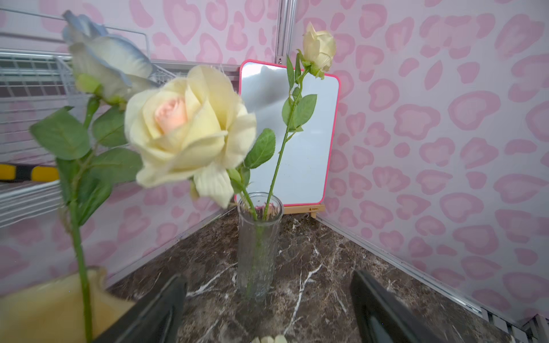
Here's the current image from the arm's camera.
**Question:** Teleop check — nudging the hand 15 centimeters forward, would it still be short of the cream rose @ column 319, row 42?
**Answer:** yes

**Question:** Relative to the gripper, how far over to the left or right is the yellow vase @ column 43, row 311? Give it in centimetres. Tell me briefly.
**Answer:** About 19.1 centimeters to the left, I think.

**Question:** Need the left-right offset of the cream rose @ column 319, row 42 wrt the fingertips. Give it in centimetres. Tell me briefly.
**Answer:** 8.5 centimeters to the right to line up with the cream rose @ column 319, row 42.

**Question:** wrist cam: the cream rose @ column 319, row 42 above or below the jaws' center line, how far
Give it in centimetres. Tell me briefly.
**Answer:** The cream rose @ column 319, row 42 is 12.3 centimeters up.

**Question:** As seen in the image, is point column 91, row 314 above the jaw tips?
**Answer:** No.

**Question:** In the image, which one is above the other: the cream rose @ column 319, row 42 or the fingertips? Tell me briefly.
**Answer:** The cream rose @ column 319, row 42 appears above the fingertips in the image.

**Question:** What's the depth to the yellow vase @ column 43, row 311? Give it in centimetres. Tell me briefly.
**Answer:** That's 16.2 centimeters.

